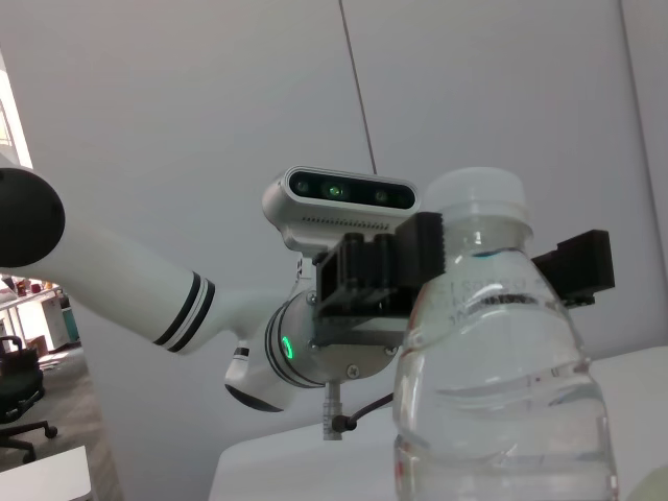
depth of the surface at (507, 44)
774 millimeters, roughly.
Is the surface at (626, 71) more than 500 millimeters from where the picture was taken?
Yes.
What's the z-distance of the surface at (350, 142) from the camera?
773 millimeters, roughly.
